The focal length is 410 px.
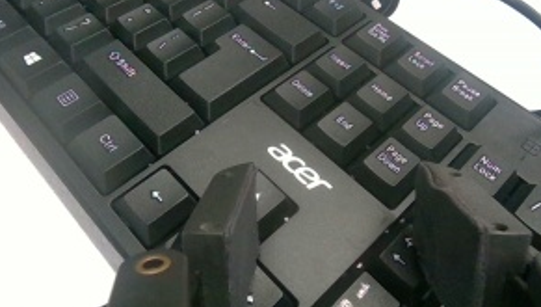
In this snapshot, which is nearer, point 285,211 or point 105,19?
point 285,211

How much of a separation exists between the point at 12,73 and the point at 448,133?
14.5cm

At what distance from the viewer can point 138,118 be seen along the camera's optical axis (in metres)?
0.129

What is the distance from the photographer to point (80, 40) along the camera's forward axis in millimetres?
148

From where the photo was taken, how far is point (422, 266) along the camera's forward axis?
100 mm

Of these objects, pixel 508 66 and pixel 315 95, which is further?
pixel 508 66

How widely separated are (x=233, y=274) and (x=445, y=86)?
0.331 feet

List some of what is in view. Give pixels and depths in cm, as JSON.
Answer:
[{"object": "logo", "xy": [300, 166], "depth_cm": 12.3}]

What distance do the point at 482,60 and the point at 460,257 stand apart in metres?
0.138

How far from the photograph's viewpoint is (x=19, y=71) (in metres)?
0.141

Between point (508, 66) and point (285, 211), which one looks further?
point (508, 66)

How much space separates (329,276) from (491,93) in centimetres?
8.8

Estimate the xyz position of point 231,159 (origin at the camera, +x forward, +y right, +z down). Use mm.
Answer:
(124, -12, 2)

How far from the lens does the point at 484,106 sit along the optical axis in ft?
0.434

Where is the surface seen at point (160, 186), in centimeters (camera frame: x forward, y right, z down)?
(11.6, -3.1, 1.0)

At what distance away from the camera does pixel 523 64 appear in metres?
0.175

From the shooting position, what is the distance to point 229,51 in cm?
14.4

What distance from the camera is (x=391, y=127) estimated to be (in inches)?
5.13
